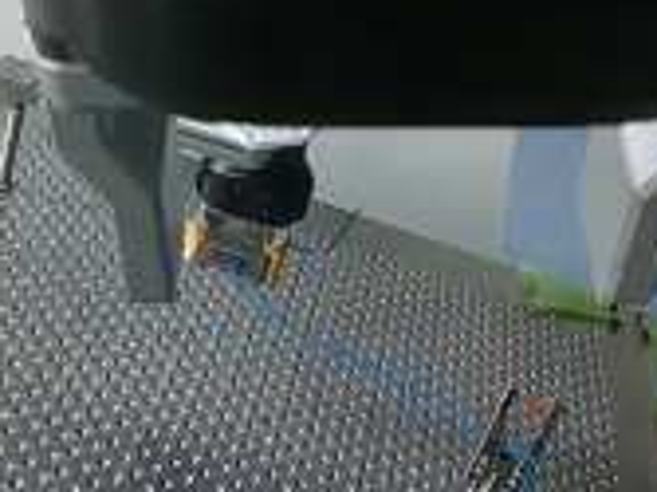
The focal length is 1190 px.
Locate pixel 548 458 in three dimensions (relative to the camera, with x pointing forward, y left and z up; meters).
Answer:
(0.872, -0.159, -0.153)

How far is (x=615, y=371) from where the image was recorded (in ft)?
3.288

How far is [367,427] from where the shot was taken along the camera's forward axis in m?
0.835

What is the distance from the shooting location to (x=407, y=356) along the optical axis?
92.4 cm

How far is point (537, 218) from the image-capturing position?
47.06 inches

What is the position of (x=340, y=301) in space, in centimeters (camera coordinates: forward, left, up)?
(96.4, -0.9, -4.4)

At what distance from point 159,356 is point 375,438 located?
6.29 inches

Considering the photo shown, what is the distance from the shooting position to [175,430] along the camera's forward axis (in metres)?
0.768

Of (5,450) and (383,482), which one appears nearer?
(5,450)

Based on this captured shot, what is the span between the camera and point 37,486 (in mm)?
690

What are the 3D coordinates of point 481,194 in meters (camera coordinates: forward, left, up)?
(1.524, -0.195, 0.065)

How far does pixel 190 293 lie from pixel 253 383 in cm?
10.6

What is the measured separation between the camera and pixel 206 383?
0.817 m

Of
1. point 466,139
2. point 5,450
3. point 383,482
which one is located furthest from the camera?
point 466,139

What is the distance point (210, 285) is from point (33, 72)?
8.20 inches

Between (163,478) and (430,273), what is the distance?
1.282 feet

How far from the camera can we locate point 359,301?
973 mm

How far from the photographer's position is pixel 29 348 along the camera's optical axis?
2.596ft

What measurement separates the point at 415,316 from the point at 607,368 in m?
0.171

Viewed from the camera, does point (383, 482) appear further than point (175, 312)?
No

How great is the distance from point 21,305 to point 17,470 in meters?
0.162

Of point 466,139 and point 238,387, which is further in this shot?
point 466,139

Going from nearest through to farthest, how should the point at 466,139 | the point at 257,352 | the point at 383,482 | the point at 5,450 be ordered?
1. the point at 5,450
2. the point at 383,482
3. the point at 257,352
4. the point at 466,139
